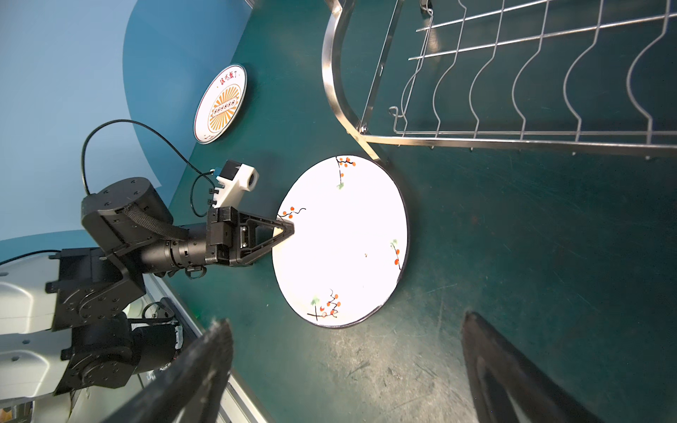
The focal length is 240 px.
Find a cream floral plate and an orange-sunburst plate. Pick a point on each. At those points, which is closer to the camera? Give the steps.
Cream floral plate: pixel (340, 241), depth ≈ 29.8 cm
Orange-sunburst plate: pixel (219, 104), depth ≈ 59.7 cm
Comparison: 29.8 < 59.7
Closer: cream floral plate
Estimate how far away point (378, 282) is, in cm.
25.6
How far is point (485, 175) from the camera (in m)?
0.242
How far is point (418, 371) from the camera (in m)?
0.224
